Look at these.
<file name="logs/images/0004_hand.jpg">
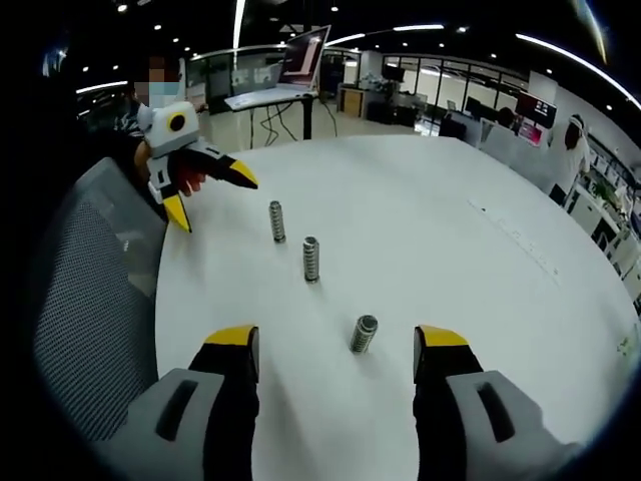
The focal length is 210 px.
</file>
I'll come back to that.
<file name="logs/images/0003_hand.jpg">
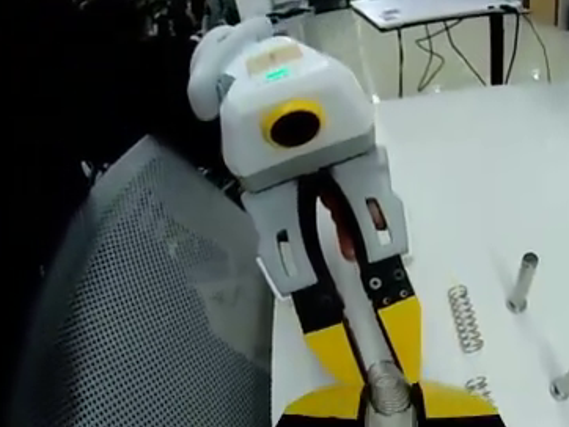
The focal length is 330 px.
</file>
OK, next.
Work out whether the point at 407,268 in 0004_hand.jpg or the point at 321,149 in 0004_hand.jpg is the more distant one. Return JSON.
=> {"estimate": "point at 321,149 in 0004_hand.jpg"}
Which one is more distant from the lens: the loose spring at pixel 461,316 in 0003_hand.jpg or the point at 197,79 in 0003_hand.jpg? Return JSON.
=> {"estimate": "loose spring at pixel 461,316 in 0003_hand.jpg"}
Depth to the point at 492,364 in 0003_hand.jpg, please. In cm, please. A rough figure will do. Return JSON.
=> {"estimate_cm": 18}
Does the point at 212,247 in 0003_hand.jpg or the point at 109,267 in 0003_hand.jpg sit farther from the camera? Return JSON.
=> {"estimate": "point at 212,247 in 0003_hand.jpg"}
